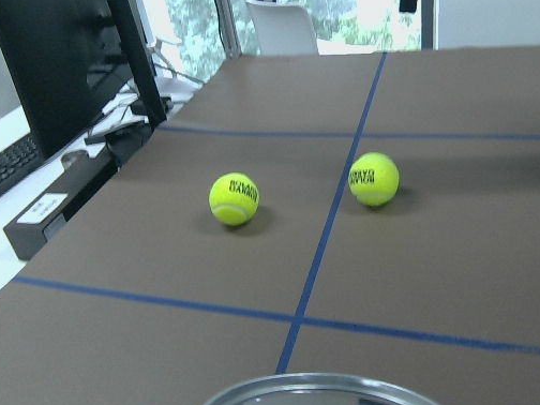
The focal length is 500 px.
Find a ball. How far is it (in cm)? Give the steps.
Location: (234, 194)
Opposite edges: (234, 173), (234, 225)
Apparent span = 225 - 173 = 52 px
Real span ≈ 7.1 cm
Distance from the camera = focal length · real span / apparent span = 500 · 7.1 / 52 = 68.3 cm
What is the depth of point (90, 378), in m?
0.51
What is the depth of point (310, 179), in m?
0.77
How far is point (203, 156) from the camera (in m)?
0.87
